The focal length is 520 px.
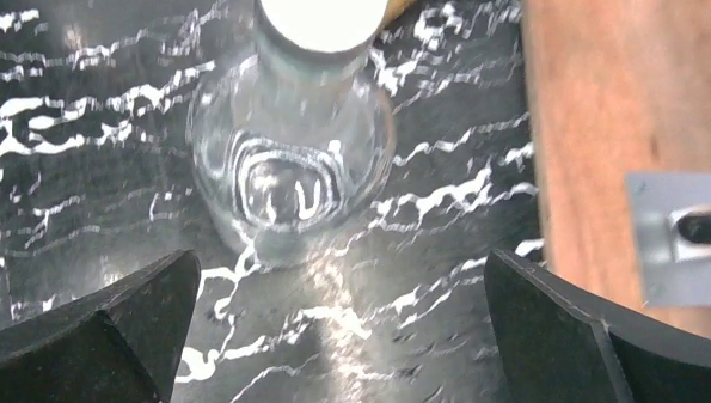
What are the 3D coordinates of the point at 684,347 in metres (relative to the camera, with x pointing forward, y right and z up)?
(0.076, 0.048, -0.021)

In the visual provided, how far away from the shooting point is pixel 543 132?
387 mm

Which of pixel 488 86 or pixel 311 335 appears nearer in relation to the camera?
pixel 311 335

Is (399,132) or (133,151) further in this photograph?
(399,132)

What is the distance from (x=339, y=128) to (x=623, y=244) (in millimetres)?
289

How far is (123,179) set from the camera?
33.8 centimetres

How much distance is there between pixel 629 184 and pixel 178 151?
12.88 inches

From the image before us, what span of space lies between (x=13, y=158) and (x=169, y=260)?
0.879 feet

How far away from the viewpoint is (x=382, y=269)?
35.6 centimetres

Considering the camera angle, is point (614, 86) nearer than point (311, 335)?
No

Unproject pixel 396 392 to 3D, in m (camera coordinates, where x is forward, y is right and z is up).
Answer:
(0.339, 0.026, -0.124)

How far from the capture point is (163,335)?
120mm

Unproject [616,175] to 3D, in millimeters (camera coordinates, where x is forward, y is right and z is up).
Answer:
(389, 195, 20)

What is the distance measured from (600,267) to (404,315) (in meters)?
0.15

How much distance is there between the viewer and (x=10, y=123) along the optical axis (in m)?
0.33

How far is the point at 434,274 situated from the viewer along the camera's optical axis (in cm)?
36.1

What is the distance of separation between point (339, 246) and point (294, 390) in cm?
9.6

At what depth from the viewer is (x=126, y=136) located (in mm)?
344

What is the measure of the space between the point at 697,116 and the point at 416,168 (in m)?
0.24

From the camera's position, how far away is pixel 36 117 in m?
0.34

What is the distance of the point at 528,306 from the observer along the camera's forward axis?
114mm

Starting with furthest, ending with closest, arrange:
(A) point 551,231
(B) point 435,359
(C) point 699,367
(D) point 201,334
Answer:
(A) point 551,231
(B) point 435,359
(D) point 201,334
(C) point 699,367

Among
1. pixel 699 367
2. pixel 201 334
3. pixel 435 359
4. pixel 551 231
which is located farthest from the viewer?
pixel 551 231
